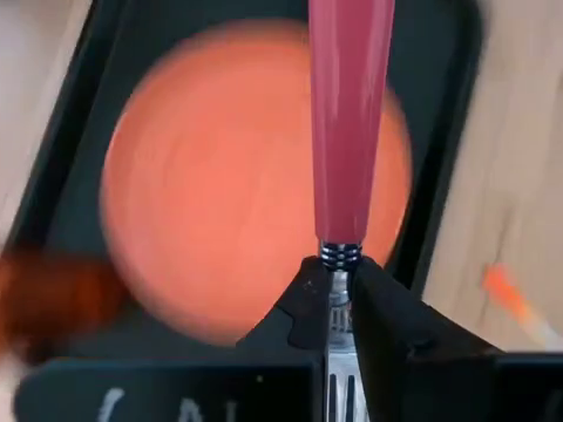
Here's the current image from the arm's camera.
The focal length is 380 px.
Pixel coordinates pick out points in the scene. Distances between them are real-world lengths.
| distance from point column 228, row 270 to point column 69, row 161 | 7.5 inches |
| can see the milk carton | false |
